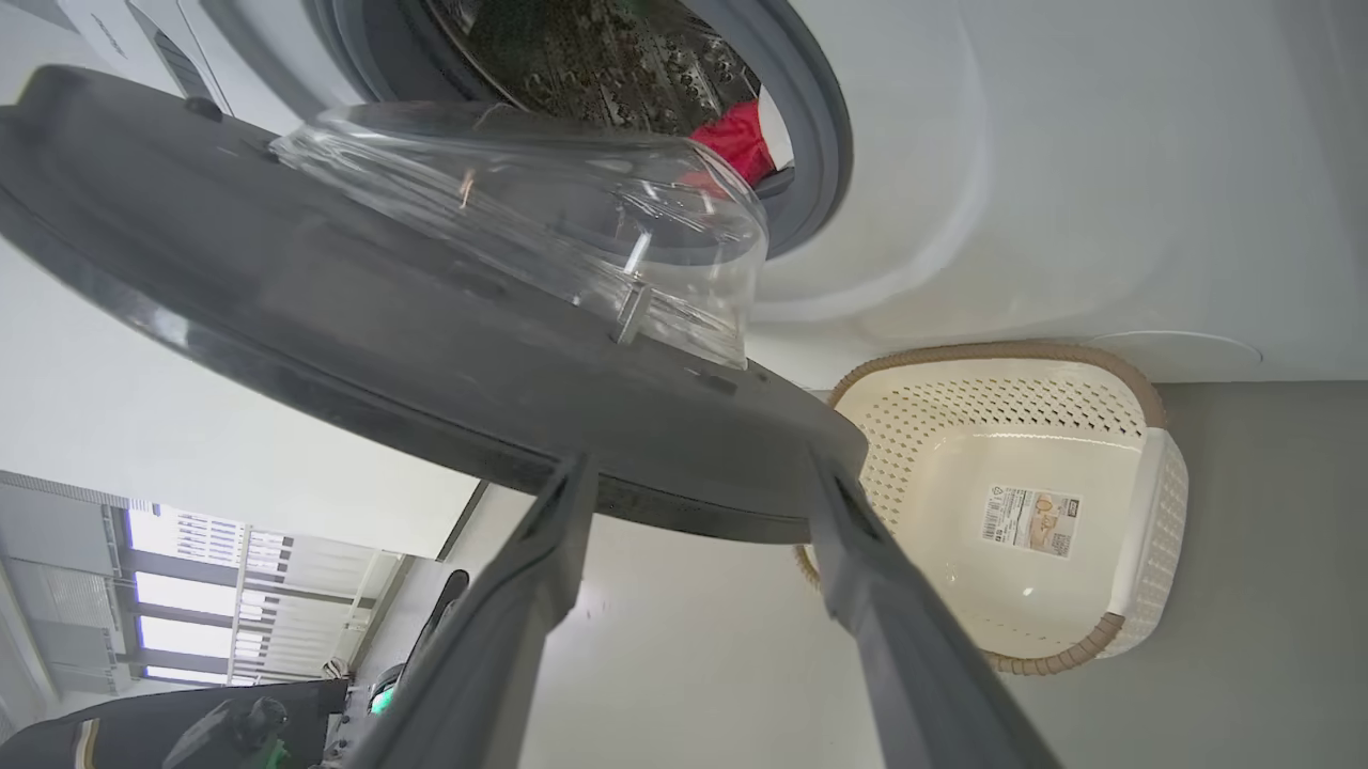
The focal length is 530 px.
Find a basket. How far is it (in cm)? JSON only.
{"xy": [1023, 476], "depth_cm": 49.7}
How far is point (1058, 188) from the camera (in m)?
0.230
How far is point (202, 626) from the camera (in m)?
3.463
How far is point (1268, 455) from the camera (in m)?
0.359
